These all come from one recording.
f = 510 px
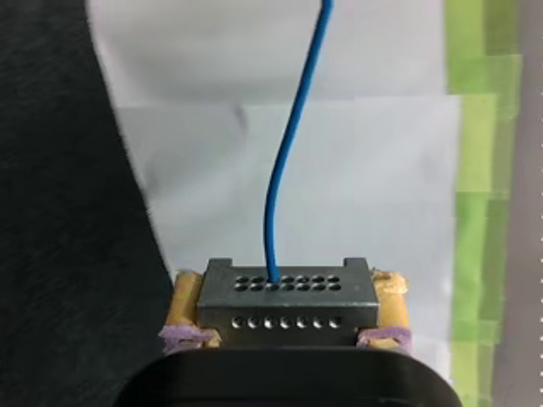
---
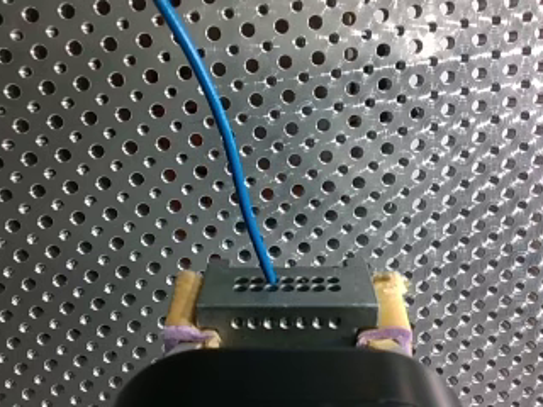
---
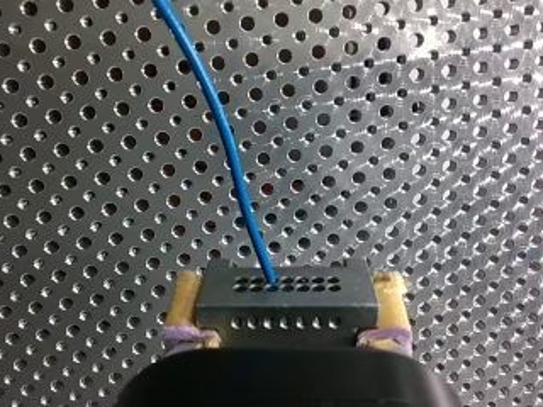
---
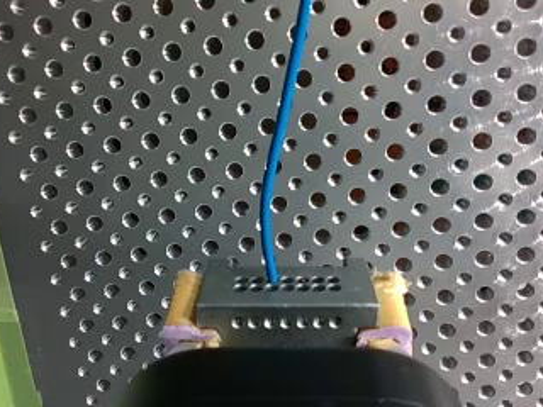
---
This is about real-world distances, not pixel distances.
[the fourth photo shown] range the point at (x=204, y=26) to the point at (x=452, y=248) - 16 cm.
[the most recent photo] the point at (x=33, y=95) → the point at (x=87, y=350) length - 14 cm.
